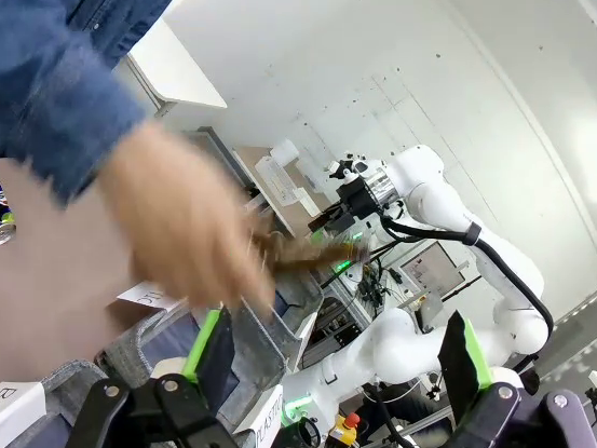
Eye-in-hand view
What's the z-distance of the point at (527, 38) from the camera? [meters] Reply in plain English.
The distance from the camera to the point at (527, 38) is 2.122 meters.
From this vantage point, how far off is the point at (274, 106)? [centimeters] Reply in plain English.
Measured from the camera, the point at (274, 106) is 336.6 centimeters away.
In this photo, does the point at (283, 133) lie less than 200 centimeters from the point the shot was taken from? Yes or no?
No.
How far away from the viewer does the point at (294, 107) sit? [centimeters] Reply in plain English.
Along the camera's viewing axis, the point at (294, 107) is 332.1 centimeters out.
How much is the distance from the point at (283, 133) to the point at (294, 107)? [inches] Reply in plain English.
Taking depth into account, the point at (283, 133) and the point at (294, 107) are 9.8 inches apart.
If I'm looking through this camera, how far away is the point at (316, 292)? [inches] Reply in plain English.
The point at (316, 292) lies at roughly 40.7 inches from the camera.
